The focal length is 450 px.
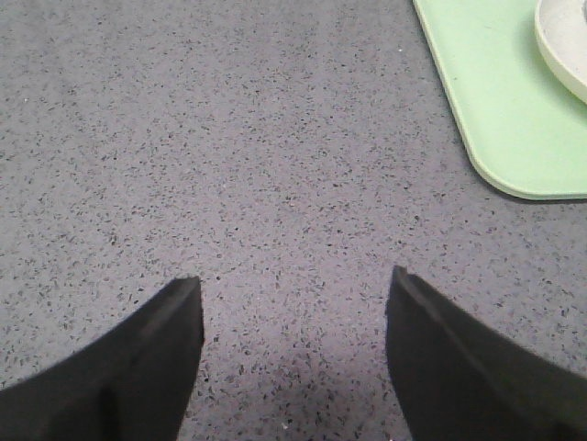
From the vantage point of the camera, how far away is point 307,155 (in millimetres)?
299

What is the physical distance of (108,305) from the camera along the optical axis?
0.236 meters

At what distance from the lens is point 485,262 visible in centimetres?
25.7

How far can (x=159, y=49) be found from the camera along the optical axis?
1.178 ft

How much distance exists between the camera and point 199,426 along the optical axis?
0.204 m

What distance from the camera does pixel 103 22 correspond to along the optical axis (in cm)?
37.7

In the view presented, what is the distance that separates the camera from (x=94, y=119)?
31.3cm

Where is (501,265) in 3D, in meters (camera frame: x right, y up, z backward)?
(0.117, -0.037, -0.256)

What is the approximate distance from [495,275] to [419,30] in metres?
0.226

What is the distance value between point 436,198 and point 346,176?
0.188 feet

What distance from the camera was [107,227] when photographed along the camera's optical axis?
0.264m

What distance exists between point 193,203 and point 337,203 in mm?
88

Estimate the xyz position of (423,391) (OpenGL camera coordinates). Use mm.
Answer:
(27, -39, -93)

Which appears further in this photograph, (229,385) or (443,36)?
(443,36)

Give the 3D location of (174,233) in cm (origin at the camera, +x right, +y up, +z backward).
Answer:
(-6.9, -2.0, -26.2)

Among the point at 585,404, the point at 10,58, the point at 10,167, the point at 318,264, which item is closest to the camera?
the point at 585,404

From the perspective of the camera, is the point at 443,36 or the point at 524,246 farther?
the point at 443,36

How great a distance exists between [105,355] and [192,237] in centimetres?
18.6

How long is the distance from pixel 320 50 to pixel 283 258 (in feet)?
0.625

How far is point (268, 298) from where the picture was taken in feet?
0.787

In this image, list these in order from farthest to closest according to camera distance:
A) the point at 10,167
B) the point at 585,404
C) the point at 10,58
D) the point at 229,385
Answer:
the point at 10,58 → the point at 10,167 → the point at 229,385 → the point at 585,404

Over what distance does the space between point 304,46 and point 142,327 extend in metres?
0.319
